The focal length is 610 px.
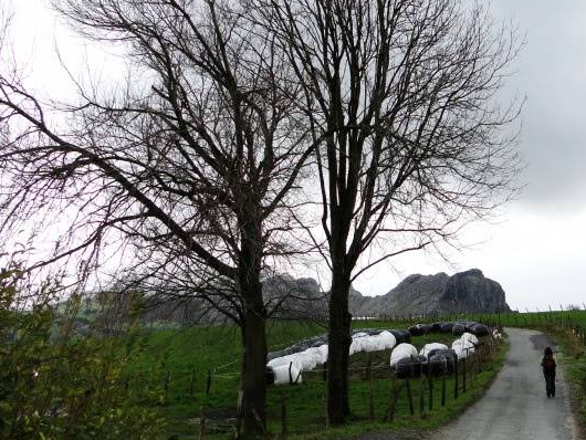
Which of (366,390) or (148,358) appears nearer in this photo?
(148,358)

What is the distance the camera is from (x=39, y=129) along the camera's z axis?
13993 millimetres

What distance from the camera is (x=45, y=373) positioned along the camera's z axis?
4.29m

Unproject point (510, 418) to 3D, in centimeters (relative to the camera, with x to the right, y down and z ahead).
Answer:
(643, 586, 1795)

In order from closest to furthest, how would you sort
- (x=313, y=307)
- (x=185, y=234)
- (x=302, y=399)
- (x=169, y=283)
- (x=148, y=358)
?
(x=148, y=358), (x=185, y=234), (x=169, y=283), (x=313, y=307), (x=302, y=399)

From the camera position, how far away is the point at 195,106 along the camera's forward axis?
1420 centimetres

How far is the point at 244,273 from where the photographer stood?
50.0ft

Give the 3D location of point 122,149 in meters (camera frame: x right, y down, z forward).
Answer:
(-3.34, -1.40, 12.36)

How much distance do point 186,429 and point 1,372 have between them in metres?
20.6

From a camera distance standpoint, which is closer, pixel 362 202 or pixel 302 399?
pixel 362 202

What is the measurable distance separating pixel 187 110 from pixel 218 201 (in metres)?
3.70

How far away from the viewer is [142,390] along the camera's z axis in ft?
17.6

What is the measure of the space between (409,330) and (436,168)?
35.4 metres

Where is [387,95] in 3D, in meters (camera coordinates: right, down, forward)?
(2.88, -3.80, 18.29)

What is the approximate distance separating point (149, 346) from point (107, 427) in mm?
1019

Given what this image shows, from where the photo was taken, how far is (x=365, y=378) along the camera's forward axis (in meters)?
32.4

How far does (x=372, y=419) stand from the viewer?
18.1 meters

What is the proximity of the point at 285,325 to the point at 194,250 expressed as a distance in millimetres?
8892

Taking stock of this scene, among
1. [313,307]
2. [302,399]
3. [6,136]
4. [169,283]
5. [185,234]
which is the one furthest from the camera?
[302,399]

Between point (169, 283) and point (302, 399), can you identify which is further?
point (302, 399)

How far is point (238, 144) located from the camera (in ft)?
42.2

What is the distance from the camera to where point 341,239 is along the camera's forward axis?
18.5 meters

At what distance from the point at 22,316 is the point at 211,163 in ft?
37.0
